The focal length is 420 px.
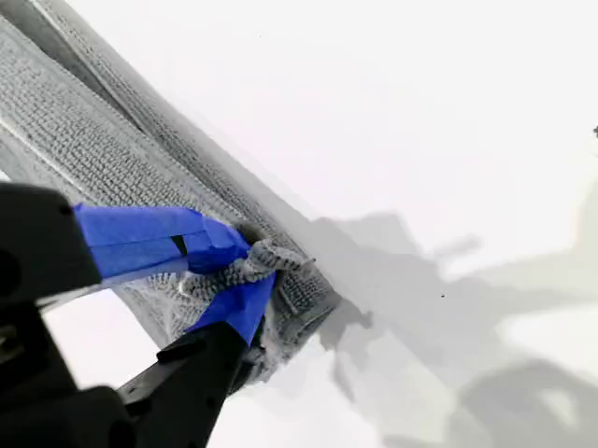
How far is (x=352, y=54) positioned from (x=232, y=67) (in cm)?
5.2

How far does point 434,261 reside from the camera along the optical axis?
0.520 feet

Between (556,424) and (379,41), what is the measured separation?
151 millimetres

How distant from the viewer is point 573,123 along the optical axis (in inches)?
5.18

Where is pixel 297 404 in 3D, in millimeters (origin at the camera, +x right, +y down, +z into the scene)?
(-2, 88, 207)

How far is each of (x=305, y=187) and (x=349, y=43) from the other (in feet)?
0.185

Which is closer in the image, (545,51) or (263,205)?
(545,51)

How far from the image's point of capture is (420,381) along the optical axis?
0.173 meters

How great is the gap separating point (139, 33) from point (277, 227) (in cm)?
10.7

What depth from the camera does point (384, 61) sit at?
0.485 ft

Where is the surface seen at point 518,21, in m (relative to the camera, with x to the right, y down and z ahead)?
(0.067, -0.063, 0.131)

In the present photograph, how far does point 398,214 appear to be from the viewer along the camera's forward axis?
16.0 cm

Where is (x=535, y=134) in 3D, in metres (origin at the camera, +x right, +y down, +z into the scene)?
(0.075, -0.029, 0.136)

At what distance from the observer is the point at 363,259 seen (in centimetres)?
17.1

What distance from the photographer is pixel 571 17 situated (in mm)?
125

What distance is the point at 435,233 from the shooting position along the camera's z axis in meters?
0.156

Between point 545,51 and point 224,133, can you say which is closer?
point 545,51

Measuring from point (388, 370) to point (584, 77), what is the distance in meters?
0.127

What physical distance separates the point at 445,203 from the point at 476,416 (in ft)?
0.280

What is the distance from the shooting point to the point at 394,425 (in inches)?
7.19
